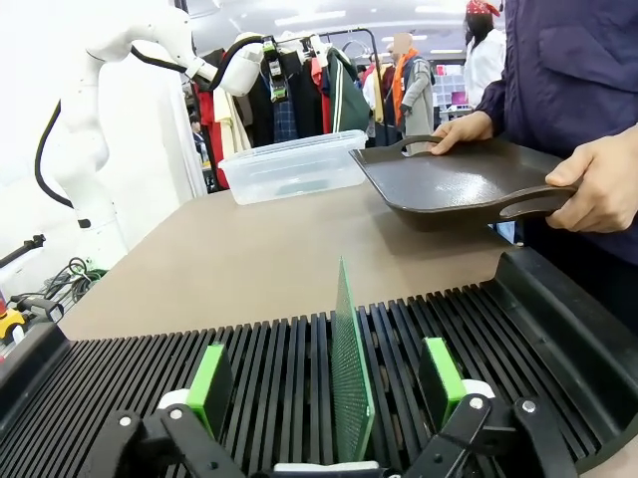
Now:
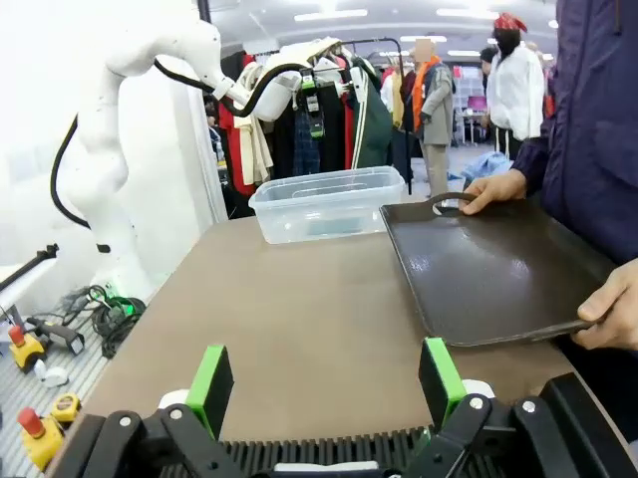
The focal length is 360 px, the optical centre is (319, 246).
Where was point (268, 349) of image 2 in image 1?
[227, 273]
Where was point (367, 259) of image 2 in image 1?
[332, 204]
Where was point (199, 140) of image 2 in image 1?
[183, 140]
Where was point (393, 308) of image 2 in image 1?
[353, 233]
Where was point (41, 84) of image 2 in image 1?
[28, 89]
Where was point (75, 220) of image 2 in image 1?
[58, 200]
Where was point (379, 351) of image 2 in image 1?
[335, 263]
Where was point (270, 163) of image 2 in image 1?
hidden
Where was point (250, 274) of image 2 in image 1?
[220, 226]
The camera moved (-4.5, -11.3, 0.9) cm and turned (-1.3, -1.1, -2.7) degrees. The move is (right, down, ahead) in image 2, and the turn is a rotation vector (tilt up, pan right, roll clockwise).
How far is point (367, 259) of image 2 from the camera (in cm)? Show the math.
Same point in image 1: (332, 204)
Lens distortion: small
With the camera's turn undone = (332, 204) rotated by (1.3, 1.1, 2.7) degrees = (341, 196)
Disparity in y = 196 - 259 = -63 px
Pixels from centre = 196 - 246 = -50 px
Depth = (focal length * move down - pixels from centre * move ahead) / disparity = (360 * (-11.3) - (-50) * 0.9) / (-63) = (-4068 - (-45)) / (-63) = -4023 / (-63) = 63.9 cm
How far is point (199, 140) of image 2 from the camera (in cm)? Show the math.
Same point in image 1: (183, 140)
Lens distortion: too large to triangulate
Depth: about 204.2 cm
